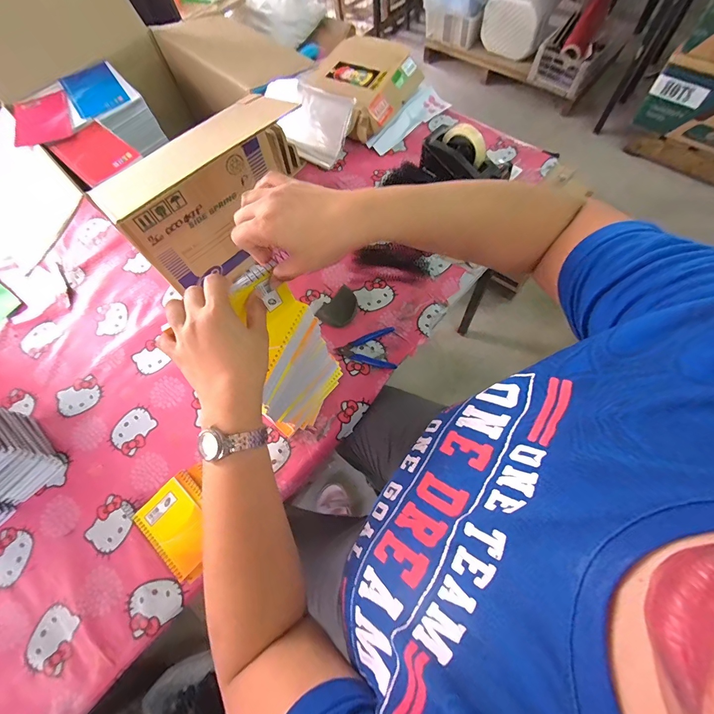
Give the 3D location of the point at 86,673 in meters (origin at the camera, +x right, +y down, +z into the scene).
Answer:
(-0.391, 0.458, 0.500)

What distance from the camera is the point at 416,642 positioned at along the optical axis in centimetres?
20.9

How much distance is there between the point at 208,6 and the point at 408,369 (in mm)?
1682

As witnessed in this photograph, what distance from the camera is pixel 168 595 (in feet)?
1.733

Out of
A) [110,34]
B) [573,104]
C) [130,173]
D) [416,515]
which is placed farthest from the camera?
[573,104]

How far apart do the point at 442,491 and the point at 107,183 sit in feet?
1.889

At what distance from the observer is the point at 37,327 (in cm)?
72.9

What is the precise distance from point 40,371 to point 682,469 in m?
0.951

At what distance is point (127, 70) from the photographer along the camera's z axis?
648 mm

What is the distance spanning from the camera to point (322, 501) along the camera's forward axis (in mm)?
1181

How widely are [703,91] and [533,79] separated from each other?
0.692 metres

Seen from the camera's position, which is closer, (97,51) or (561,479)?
(561,479)

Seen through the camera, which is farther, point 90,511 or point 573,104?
point 573,104

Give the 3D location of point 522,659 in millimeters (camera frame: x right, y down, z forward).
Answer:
(83, 152, 174)

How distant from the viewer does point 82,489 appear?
0.601m

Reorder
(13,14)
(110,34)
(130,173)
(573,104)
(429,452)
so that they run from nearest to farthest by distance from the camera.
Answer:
1. (429,452)
2. (130,173)
3. (13,14)
4. (110,34)
5. (573,104)

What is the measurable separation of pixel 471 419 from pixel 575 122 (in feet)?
7.079

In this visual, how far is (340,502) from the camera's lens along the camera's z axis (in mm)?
1188

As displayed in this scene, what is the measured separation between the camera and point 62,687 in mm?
491

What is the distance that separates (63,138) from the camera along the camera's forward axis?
511 mm

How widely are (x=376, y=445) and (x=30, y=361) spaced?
2.341 feet

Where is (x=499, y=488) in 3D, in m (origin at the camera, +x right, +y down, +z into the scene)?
(0.104, 0.096, 0.253)
